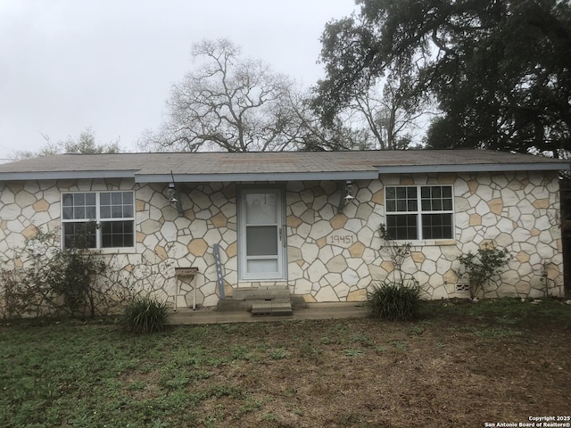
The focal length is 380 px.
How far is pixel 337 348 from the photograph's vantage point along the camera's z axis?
523 cm

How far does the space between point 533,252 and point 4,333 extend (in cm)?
1003

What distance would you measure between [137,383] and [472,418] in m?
3.32

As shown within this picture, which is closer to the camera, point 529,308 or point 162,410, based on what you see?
point 162,410

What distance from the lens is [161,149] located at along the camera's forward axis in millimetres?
27453

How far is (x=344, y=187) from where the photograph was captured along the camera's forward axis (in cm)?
744

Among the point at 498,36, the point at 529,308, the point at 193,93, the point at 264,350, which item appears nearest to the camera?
the point at 264,350

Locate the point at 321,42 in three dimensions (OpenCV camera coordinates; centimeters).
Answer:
(175, -832, 1845)

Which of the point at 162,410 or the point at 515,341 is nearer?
the point at 162,410

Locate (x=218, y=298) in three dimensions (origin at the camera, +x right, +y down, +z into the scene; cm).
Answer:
(-136, 170, 768)

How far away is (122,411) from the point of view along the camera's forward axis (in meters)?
3.53

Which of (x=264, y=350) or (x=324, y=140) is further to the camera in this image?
(x=324, y=140)

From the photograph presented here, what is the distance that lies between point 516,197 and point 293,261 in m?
4.90

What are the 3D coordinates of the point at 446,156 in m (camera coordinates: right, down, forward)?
(3.83, -1.37, 9.05)

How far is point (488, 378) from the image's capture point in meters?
4.09

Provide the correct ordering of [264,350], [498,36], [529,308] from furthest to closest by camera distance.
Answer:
[498,36] → [529,308] → [264,350]

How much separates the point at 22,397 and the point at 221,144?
24.9 m

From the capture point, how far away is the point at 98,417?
3.41 m

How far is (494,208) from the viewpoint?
26.2 ft

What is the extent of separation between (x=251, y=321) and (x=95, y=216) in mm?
3763

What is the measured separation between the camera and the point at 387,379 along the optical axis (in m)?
4.17

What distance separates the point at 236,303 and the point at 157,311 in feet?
5.44

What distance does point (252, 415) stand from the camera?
345cm
